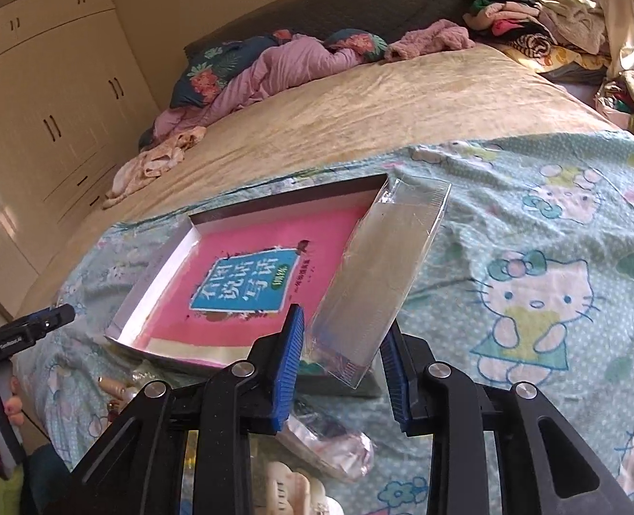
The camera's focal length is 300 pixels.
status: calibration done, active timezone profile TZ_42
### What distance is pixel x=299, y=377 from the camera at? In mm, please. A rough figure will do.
~169 mm

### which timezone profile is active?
TZ_42

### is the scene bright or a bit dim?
a bit dim

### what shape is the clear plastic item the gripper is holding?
It's a long, flat rectangle.

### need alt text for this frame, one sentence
A black gripper with blue pads holds a clear plastic packet next to an open box on a bed.

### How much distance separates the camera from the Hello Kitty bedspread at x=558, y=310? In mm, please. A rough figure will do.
~153 mm

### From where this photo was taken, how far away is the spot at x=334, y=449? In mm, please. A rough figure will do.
~145 mm

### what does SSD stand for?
solid-state drive

